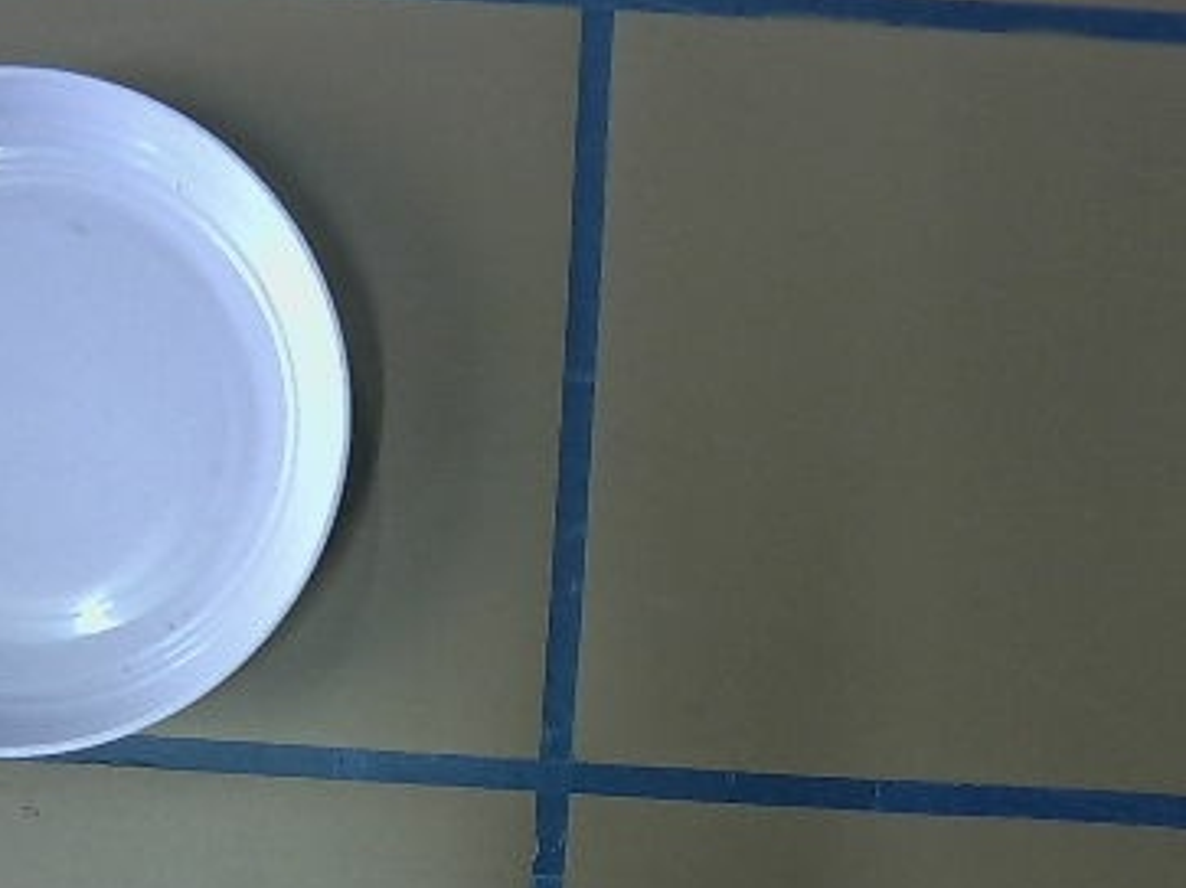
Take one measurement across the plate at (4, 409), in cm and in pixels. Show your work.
Physical span ≈ 19.7 cm
Opposite edges: (4, 70), (4, 755)
Apparent span = 755 - 70 = 685 px
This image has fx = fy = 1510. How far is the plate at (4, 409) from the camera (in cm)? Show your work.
Distance = focal length · physical span / apparent span = 1510 · 19.7 / 685 = 43.4 cm
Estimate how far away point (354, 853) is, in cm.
45.7
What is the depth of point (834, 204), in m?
0.46
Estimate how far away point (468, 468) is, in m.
0.46
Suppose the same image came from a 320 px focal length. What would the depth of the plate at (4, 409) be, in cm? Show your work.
Distance = focal length · physical span / apparent span = 320 · 19.7 / 685 = 9.2 cm
